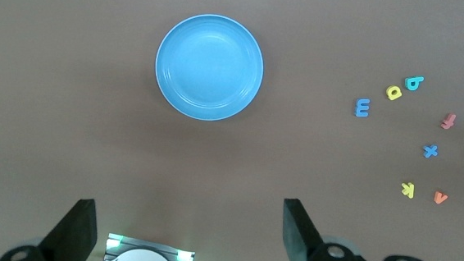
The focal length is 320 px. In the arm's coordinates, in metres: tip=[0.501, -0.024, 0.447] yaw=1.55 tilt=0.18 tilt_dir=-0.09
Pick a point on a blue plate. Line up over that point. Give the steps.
Blue plate: pixel (209, 61)
Going straight down, the gripper lands at: (207, 56)
Gap right in the picture ≈ 0.002 m
Gap up in the picture ≈ -0.010 m
Picture right, in the arm's axes = (cos(yaw), sin(yaw)) = (cos(1.55), sin(1.55)) = (0.021, 1.000)
Picture up, in the arm's axes = (-sin(yaw), cos(yaw)) = (-1.000, 0.021)
Move = gap right · picture right + gap up · picture up = 0.002 · (0.021, 1.000) + (-0.010) · (-1.000, 0.021) = (0.010, 0.002) m
Goal = tip + move = (0.501, -0.024) + (0.010, 0.002) = (0.511, -0.022) m
Distance to move = √(0.010² + 0.002²) = 0.010 m
Lined up already (within 0.02 m)? 0.010 < 0.02, so yes
